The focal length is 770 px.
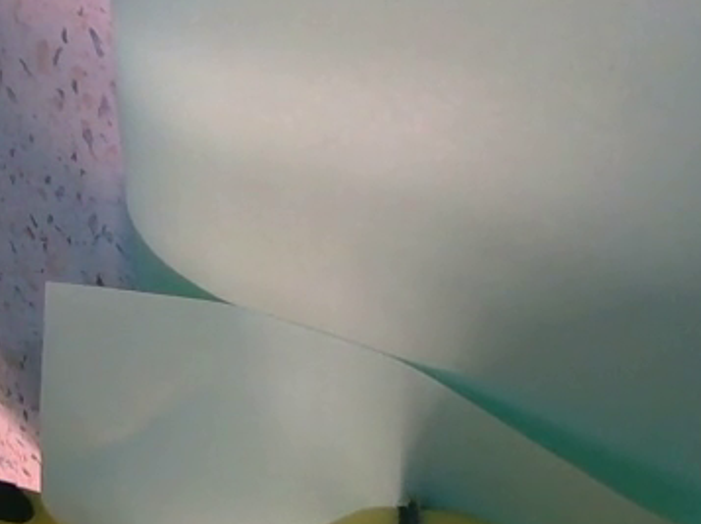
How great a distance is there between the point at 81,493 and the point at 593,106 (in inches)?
4.27

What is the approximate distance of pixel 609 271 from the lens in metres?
0.066

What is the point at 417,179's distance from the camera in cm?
7.7

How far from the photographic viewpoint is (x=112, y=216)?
11.7cm

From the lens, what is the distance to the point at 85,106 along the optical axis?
0.113m

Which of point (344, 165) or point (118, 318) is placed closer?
point (344, 165)

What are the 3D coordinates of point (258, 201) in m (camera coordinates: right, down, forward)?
(-0.011, -0.007, 0.094)

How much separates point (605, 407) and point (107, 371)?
80 mm

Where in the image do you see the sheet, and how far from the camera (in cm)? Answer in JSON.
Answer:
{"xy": [558, 83], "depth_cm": 6.4}

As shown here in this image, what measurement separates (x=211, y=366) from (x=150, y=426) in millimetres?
20

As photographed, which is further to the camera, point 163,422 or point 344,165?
point 163,422

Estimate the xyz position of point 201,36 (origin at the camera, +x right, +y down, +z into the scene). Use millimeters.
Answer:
(-17, -27, 92)

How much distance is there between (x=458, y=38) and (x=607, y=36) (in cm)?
1.4

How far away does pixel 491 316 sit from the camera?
7.6 centimetres

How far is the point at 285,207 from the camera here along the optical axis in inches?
3.59

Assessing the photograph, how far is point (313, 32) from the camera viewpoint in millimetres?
80

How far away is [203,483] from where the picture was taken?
4.59 inches

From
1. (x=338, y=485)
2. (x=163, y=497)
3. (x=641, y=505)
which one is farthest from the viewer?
(x=163, y=497)
